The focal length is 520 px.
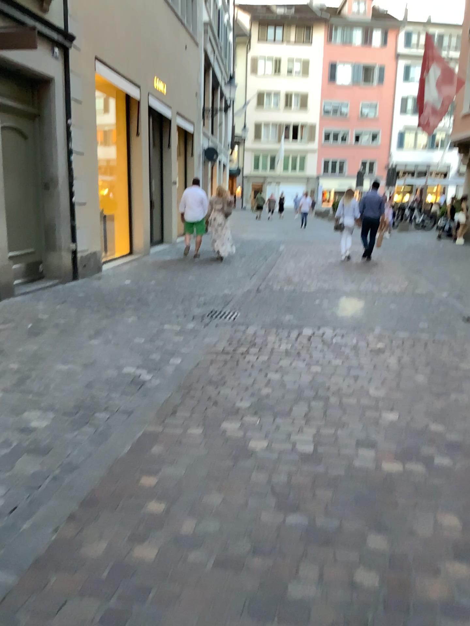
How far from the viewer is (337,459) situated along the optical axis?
8.75ft

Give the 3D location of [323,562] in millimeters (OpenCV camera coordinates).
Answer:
(315, 907, 1842)

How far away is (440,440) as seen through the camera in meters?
2.79

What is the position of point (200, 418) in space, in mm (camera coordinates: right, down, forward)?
(-201, 677, 3145)

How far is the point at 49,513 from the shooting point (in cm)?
215

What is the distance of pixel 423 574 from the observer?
182cm

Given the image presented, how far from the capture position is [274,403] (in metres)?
3.37

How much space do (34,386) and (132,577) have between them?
7.18 ft

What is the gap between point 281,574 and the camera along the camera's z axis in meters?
1.84

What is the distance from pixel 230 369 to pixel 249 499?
185 cm

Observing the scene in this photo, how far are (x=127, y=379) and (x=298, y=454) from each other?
1664 millimetres

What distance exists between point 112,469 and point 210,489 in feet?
1.70

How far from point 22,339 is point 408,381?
3374 mm

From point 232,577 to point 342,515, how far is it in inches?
22.5

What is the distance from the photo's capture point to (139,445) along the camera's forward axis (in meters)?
2.79

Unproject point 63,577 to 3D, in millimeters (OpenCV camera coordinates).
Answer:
(-598, 953, 1831)

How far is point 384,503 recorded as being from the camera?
7.45ft

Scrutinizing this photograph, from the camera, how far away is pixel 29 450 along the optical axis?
2.71 meters
